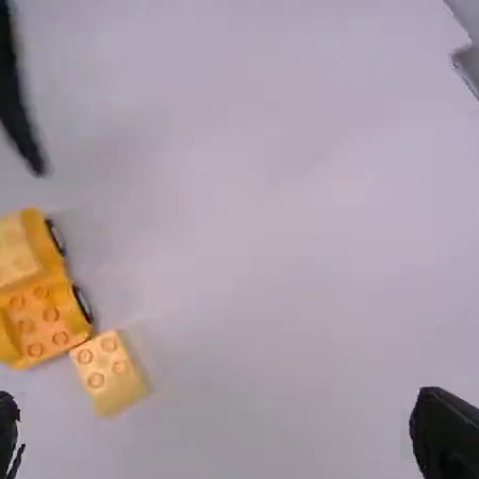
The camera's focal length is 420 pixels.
### Say how far the tool tip is from the small yellow brick. Use millimetres. No need to be exact. Just the number.
177

### how far is the car off the gripper centerline, left or right in millimetres? No need to be exact. Just the number. Positive means left.
114

### Depth of the car from the viewer in millimetres? No need to be exact. Just the number.
259

